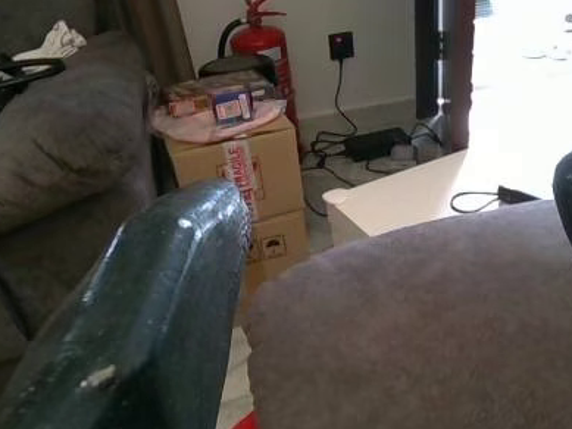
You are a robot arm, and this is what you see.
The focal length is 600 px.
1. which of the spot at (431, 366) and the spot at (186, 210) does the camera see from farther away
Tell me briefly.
The spot at (431, 366).
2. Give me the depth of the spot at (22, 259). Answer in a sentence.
It's roughly 90 centimetres from the lens.
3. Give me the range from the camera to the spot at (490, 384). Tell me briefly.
Somewhere near 36 centimetres.
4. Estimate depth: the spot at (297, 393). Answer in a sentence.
I'd say 39 centimetres.
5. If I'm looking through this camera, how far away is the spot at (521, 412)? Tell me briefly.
36 centimetres.
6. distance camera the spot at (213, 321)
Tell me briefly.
Approximately 8 centimetres.
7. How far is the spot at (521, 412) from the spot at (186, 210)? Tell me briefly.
Around 34 centimetres, point to point.
